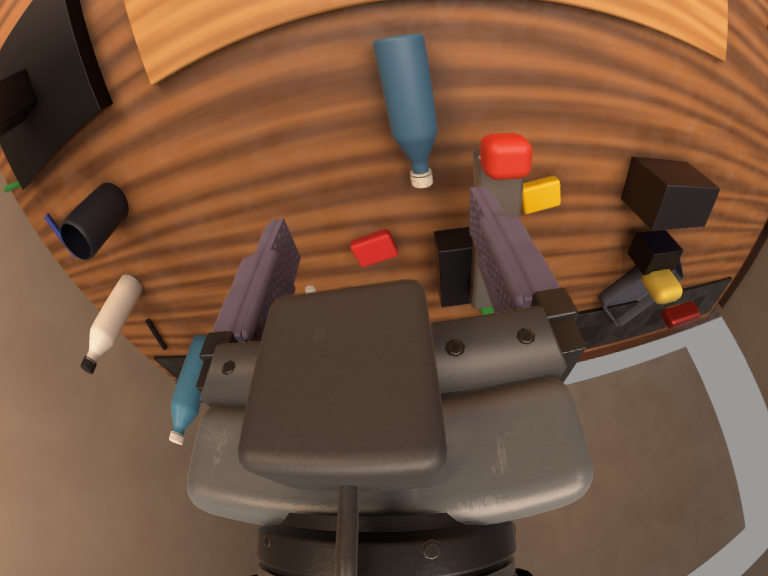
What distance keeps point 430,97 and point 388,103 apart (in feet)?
0.143

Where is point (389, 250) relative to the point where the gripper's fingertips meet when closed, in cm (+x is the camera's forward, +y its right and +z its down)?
(28.5, 1.1, -2.1)

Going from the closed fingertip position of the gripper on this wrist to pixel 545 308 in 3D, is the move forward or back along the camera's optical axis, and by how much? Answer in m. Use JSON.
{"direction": "back", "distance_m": 0.074}

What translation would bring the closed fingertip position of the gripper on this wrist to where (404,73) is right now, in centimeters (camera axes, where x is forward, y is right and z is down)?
(8.5, 2.2, -17.1)

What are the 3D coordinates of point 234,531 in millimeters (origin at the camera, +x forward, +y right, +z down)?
(1300, -932, 1518)

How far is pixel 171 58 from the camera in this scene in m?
0.219

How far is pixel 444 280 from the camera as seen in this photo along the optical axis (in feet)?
1.457

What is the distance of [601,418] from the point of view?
242.5 centimetres

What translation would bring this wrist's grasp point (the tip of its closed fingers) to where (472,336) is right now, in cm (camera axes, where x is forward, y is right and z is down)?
(-8.4, 2.4, 4.5)

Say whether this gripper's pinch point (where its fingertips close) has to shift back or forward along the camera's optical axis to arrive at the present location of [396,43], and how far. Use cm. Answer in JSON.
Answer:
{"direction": "forward", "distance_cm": 6.2}

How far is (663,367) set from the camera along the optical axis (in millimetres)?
2533

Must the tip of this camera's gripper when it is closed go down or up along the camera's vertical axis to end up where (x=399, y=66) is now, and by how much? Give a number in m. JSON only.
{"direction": "up", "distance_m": 0.176}

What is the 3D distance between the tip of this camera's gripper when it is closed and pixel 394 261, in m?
0.328

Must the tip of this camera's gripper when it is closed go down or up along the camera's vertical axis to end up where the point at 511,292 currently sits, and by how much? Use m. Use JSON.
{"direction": "down", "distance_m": 0.035}

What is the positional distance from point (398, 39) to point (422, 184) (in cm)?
17.1

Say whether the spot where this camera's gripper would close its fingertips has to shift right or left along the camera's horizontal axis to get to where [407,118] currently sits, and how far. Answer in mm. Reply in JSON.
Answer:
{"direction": "right", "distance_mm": 27}

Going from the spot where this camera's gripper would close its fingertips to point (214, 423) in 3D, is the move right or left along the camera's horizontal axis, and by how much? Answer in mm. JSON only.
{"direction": "left", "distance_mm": 40}

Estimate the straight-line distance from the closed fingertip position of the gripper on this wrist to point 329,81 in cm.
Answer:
24.3

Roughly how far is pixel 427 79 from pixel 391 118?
57 millimetres

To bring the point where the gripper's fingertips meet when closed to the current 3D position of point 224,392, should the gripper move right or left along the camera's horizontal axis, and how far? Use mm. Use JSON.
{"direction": "left", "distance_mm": 40}
